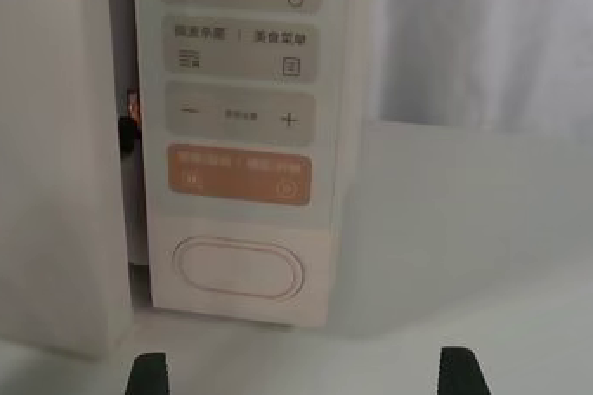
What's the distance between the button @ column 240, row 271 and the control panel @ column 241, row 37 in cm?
10.5 centimetres
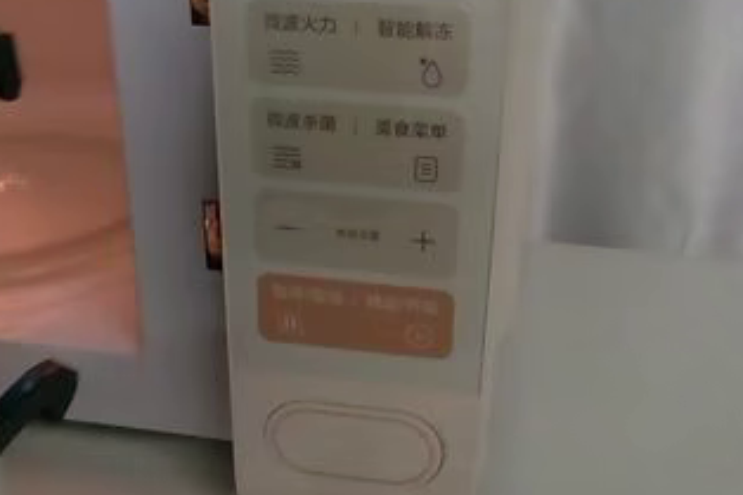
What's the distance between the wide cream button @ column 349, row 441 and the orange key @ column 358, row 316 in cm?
4.6 centimetres
